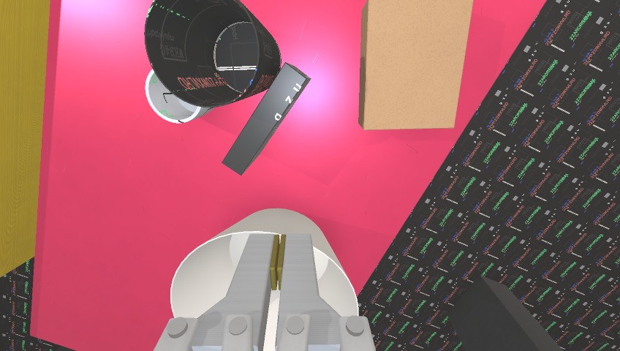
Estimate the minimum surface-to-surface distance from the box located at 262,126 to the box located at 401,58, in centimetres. 6.7
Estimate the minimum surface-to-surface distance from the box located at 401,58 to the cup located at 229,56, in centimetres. 10.5
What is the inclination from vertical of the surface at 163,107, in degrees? 1
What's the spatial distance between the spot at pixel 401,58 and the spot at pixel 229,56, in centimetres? 22.1
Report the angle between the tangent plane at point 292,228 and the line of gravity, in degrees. 16
